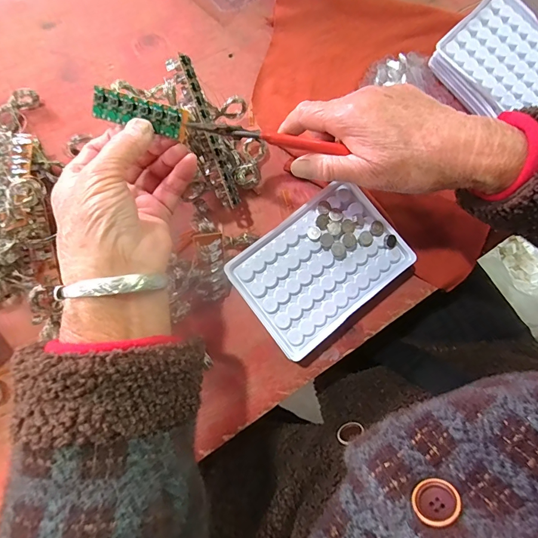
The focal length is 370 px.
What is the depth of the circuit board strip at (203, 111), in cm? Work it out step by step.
Edge pixels: (173, 60), (236, 206)
Actual size ~ 12.3 cm
Apparent size = sqrt((236 - 173)**2 + (206 - 60)**2) = 159 px
Distance from the camera = focal length * actual size / apparent size = 370 * 12.3 / 159 = 28.6 cm
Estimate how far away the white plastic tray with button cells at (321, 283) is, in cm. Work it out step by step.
Edge pixels: (256, 317), (379, 212)
Actual size ~ 13.6 cm
Apparent size = sqrt((379 - 256)**2 + (317 - 212)**2) = 162 px
Distance from the camera = focal length * actual size / apparent size = 370 * 13.6 / 162 = 31.1 cm
